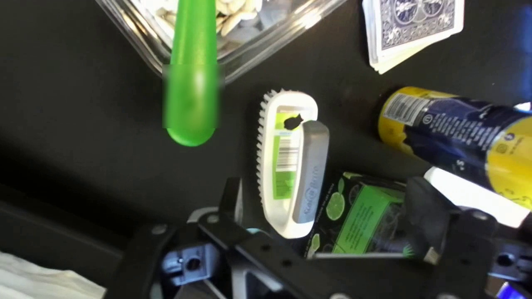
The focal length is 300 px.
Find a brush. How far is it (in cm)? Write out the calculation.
Pixel: (287, 165)
Opposite edges: (283, 237), (297, 91)
Size in pixels = √((297 − 283)² + (237 − 91)²) = 147 px
Physical size ≈ 10.2 cm
Depth = focal length × physical size / size in pixels = 300 × 10.2 / 147 = 20.8 cm
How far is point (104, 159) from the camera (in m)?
0.206
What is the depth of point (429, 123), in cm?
22.8
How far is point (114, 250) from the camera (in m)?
0.194
